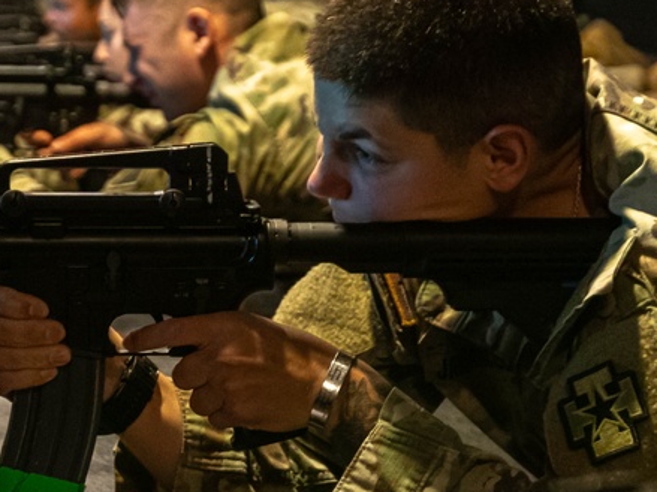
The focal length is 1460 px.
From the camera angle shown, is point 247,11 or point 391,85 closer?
point 391,85

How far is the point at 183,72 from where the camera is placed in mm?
2951

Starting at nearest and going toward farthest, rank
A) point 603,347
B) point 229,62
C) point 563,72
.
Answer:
point 603,347
point 563,72
point 229,62

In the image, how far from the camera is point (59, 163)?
1179 mm

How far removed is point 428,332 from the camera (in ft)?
5.04

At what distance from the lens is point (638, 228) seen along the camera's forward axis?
1.20m

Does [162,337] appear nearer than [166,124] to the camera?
Yes

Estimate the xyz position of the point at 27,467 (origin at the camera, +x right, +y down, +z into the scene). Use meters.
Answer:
(-0.26, 0.20, 1.26)

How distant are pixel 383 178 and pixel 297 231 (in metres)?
0.13

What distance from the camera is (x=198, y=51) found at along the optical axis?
2924mm

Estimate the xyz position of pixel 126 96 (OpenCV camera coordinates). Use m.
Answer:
(-0.45, -0.33, 3.22)

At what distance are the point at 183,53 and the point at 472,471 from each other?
1.86 m

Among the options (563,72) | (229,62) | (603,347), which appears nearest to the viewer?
(603,347)

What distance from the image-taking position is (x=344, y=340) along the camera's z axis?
62.4 inches

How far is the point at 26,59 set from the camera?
3368 millimetres

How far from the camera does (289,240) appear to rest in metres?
1.20

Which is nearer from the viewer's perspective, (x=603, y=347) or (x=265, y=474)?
(x=603, y=347)

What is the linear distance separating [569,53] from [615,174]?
138 mm

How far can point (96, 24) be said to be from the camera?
4065mm

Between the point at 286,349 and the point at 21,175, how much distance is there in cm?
145

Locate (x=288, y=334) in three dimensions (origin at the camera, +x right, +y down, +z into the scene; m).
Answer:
(-0.04, 0.08, 1.27)

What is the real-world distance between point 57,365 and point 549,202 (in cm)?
48

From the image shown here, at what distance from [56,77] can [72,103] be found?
0.07 meters
